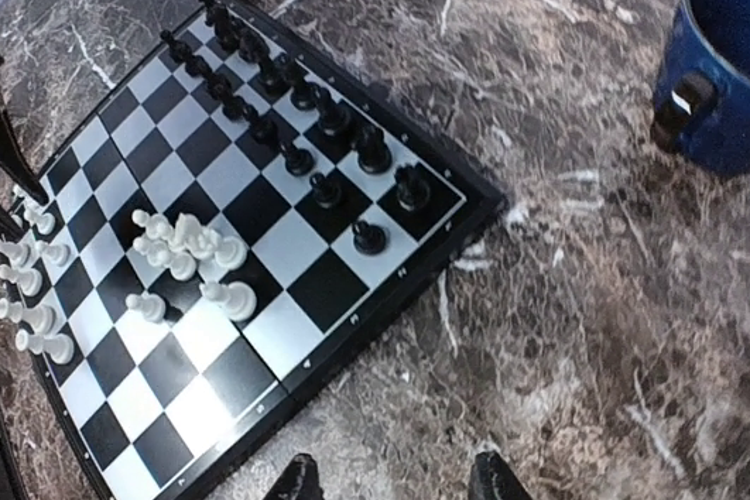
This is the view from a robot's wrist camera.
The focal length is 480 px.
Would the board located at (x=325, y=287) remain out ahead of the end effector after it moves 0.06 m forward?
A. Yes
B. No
A
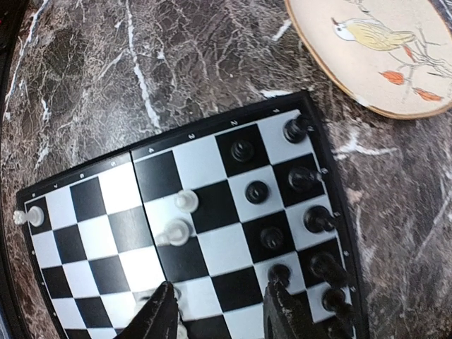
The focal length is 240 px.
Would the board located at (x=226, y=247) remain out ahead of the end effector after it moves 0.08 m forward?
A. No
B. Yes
A
